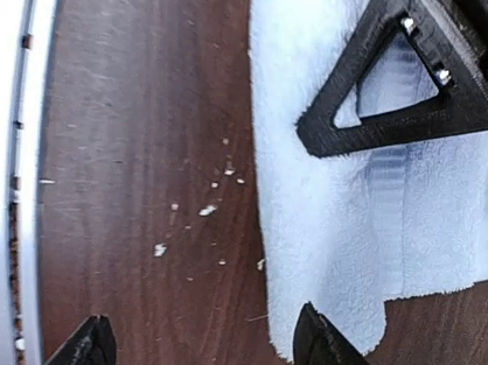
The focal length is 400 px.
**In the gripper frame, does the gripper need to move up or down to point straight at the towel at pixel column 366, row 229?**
Down

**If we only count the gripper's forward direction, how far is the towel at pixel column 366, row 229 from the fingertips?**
7.5cm

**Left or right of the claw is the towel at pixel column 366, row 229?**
Right

